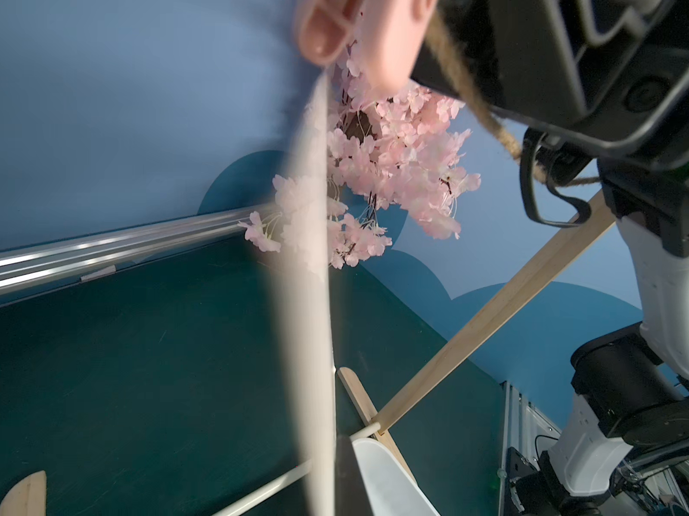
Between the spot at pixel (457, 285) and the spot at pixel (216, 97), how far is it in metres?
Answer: Approximately 0.663 metres.
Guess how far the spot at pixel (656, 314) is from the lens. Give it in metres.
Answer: 0.240 metres from the camera.
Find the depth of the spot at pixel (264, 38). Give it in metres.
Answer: Its depth is about 0.424 metres.
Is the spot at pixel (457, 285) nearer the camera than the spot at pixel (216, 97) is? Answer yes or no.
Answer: No.
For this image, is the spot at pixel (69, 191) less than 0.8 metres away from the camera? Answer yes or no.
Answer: Yes.
